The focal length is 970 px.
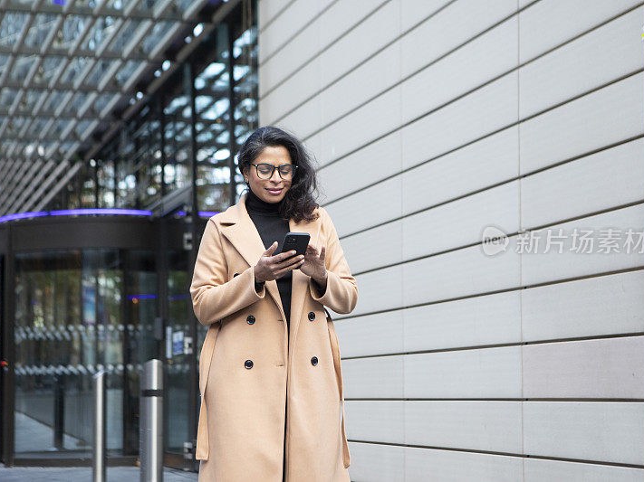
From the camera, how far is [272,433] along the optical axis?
3.04 meters

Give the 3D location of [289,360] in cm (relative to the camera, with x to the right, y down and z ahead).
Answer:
(-10, 38, 306)

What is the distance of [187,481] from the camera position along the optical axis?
30.7 ft

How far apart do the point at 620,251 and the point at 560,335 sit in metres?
0.68

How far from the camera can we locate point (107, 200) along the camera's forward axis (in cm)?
1331

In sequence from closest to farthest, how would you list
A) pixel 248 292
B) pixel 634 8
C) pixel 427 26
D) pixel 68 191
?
1. pixel 248 292
2. pixel 634 8
3. pixel 427 26
4. pixel 68 191

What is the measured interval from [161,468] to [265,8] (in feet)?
20.0

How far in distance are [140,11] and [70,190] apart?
470 centimetres

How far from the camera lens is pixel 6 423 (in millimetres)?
11940

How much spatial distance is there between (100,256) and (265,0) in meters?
4.10

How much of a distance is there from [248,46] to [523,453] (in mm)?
6046

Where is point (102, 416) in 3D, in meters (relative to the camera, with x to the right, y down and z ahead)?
(-1.22, 0.97, 5.39)

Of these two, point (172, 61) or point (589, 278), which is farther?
point (172, 61)

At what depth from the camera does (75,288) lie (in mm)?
12043

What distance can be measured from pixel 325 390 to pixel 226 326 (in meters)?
0.38

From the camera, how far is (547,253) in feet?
16.8

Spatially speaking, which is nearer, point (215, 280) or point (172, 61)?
point (215, 280)

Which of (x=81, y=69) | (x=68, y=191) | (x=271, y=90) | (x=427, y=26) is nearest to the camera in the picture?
(x=427, y=26)

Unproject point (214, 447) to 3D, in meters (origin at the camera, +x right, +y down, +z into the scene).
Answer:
(-0.35, 0.66, 3.11)

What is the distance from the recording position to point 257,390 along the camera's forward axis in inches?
120

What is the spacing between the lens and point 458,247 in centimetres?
607

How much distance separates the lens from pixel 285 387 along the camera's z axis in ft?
10.0

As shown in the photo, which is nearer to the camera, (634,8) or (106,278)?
(634,8)
